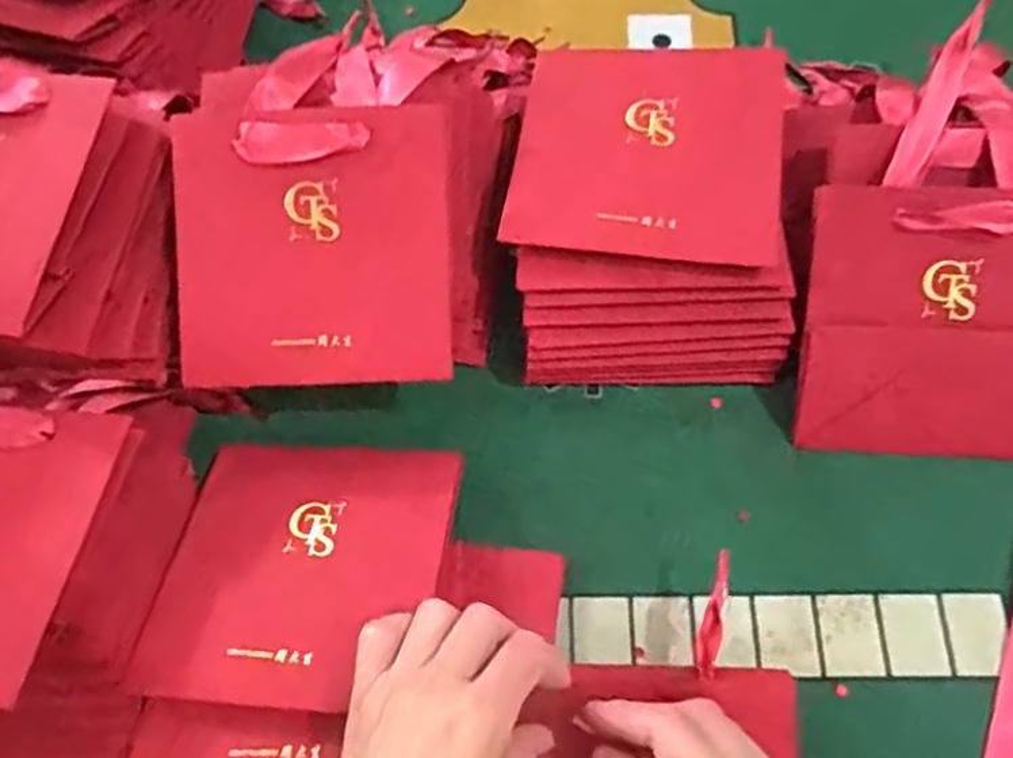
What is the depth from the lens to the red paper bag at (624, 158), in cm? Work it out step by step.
Edges: (514, 160), (781, 160)
Real span parallel to the image plane ≈ 14.5 cm
Span in the image = 781 - 514 = 267 px
Focal length ≈ 800 px
Distance from the camera = focal length × real span / span in the image = 800 × 14.5 / 267 = 43.4 cm
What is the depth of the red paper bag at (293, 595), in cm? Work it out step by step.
Edges: (129, 687), (460, 458)
Real span parallel to the image plane ≈ 20.4 cm
Span in the image = √((460 - 129)² + (687 - 458)²) = 402 px
Distance from the camera = focal length × real span / span in the image = 800 × 20.4 / 402 = 40.6 cm
